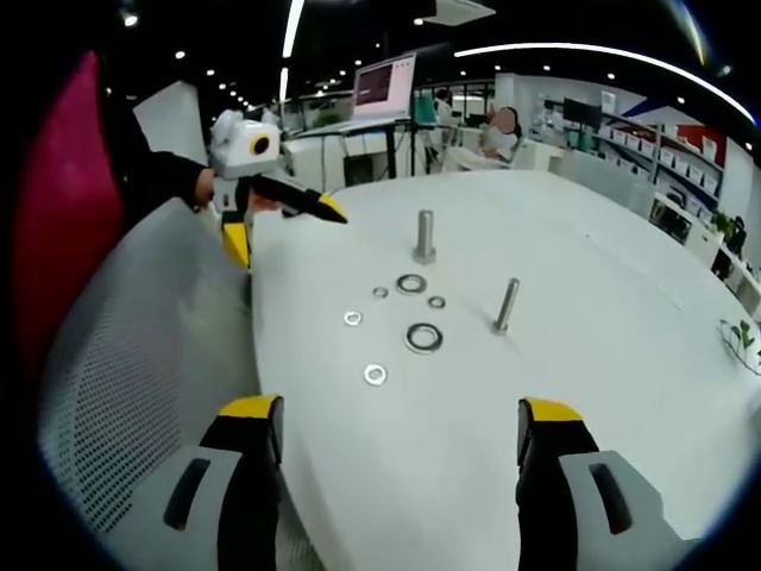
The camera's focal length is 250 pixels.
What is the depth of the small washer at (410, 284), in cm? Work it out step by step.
Actual span: about 3.5 cm
Edges: (396, 284), (426, 284)
Span in the image = 426 - 396 = 30 px
Distance from the camera = focal length * actual span / span in the image = 250 * 3.5 / 30 = 29.2 cm
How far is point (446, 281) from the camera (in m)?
0.295
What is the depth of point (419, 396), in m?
0.183
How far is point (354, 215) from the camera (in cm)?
46.6
